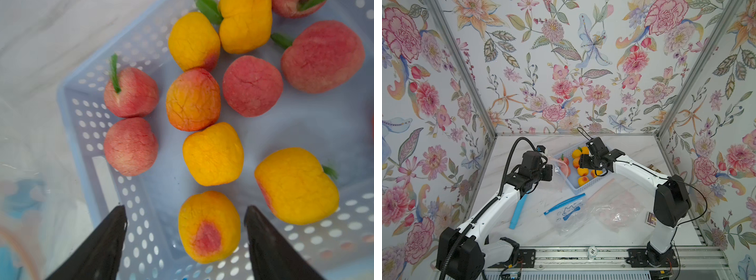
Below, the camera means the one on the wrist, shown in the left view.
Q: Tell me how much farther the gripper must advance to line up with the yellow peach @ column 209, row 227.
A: 4.1 cm
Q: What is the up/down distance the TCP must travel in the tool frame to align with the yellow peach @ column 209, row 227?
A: Down: 7.0 cm
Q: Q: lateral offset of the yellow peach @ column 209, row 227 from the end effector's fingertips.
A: Right: 2.3 cm
